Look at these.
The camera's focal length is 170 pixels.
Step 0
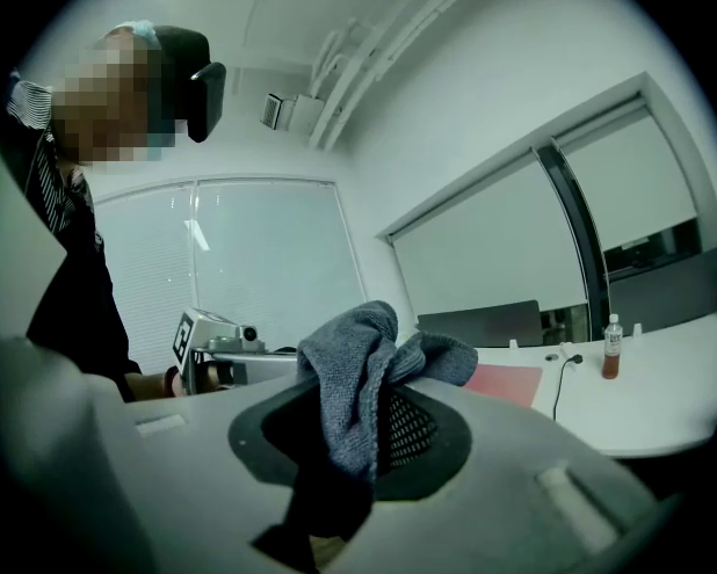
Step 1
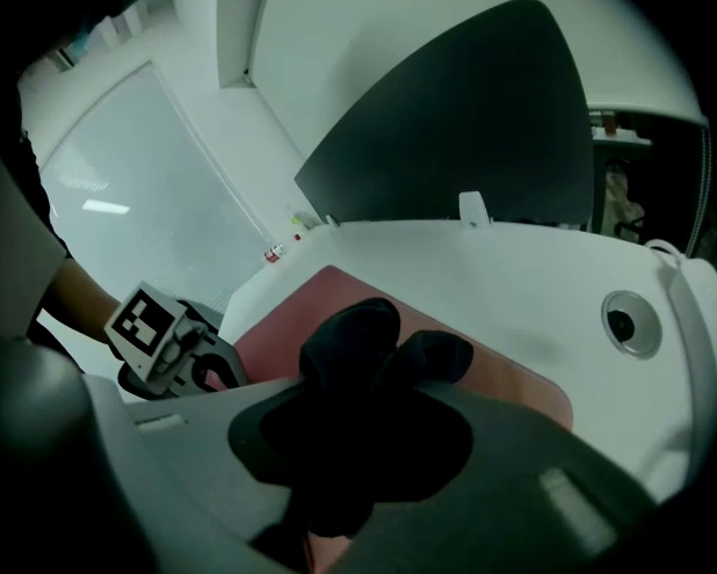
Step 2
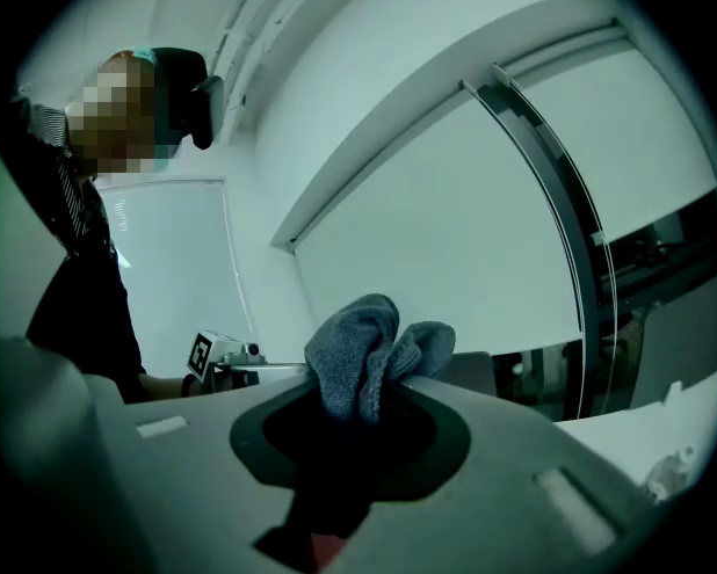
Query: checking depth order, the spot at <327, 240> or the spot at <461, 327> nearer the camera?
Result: the spot at <461, 327>
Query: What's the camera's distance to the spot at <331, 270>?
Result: ~0.901 m
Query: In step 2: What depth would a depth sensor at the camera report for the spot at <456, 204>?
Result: ~0.448 m
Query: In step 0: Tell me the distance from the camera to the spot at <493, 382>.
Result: ~0.560 m
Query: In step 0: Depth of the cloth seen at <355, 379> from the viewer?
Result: ~0.082 m
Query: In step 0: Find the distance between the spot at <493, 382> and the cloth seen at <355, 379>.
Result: ~0.801 m
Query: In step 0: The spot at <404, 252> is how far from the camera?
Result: ~1.422 m
